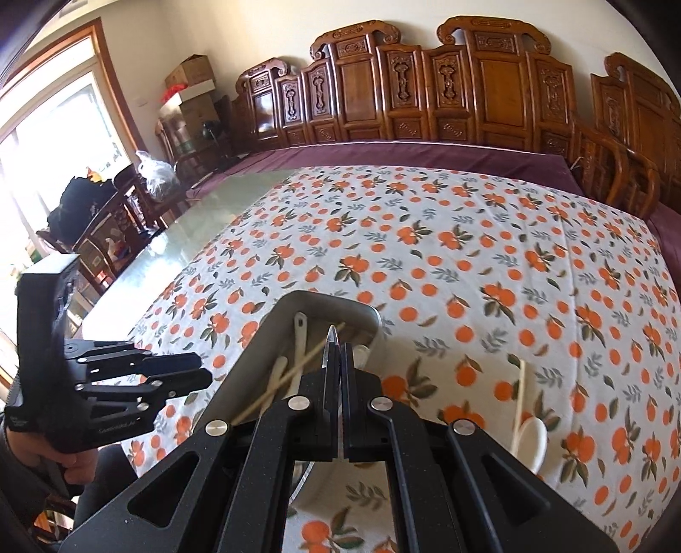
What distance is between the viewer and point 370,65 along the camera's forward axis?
3.088 feet

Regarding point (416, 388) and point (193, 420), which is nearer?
point (416, 388)

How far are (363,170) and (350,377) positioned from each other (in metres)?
0.629

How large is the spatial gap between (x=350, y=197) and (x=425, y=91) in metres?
0.874

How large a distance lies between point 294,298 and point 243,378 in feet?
0.353

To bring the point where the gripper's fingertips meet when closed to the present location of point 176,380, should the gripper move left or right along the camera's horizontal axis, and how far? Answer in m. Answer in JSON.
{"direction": "left", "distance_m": 0.120}

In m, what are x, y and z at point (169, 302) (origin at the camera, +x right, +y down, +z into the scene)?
(-0.338, 0.031, 0.443)

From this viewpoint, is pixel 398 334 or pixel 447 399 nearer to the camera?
pixel 447 399

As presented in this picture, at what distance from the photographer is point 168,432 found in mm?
251

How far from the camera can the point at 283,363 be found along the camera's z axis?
284 mm

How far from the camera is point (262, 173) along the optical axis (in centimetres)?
82.8

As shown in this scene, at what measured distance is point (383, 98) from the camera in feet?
3.368

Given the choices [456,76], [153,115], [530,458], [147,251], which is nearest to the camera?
[530,458]

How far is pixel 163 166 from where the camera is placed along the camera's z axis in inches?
56.59

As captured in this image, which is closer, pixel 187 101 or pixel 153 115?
pixel 187 101

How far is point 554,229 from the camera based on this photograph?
0.330 metres

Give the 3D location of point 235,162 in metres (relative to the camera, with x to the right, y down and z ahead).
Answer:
(-0.718, -0.866, 1.572)

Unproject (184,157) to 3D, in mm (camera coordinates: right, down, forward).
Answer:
(-1045, -882, 1395)

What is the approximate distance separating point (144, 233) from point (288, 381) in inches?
52.68

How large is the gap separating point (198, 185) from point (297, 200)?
122.4cm

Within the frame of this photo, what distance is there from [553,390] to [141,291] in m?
0.780

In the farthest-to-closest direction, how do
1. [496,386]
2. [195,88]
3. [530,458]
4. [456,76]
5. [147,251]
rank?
[195,88], [456,76], [147,251], [496,386], [530,458]

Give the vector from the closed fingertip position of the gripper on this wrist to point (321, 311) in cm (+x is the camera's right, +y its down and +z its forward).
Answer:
(-2.1, -0.8, 17.4)

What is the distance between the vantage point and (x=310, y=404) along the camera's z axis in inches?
3.07

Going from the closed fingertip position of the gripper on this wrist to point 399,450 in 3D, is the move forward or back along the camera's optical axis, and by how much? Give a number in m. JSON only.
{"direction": "back", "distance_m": 0.070}

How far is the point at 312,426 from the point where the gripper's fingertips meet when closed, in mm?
58

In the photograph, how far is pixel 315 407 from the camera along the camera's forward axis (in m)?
0.080
